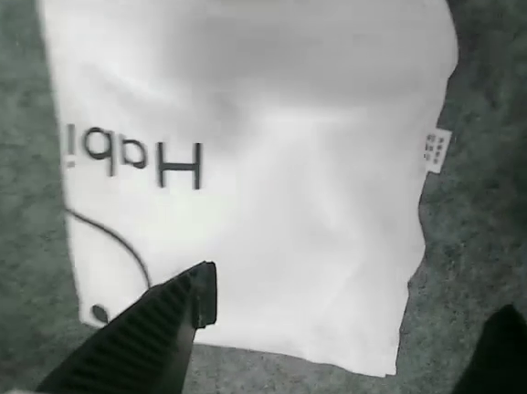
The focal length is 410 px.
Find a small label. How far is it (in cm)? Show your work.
Location: (436, 149)
Opposite edges: (430, 171), (440, 129)
Apparent size = √((440 − 430)² + (171 − 129)²) = 43 px
Physical size ≈ 1.8 cm
Distance = focal length × physical size ÷ apparent size = 410 × 1.8 ÷ 43 = 17.2 cm
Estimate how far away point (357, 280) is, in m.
0.187
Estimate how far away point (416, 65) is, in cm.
15.3
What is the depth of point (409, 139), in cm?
16.6
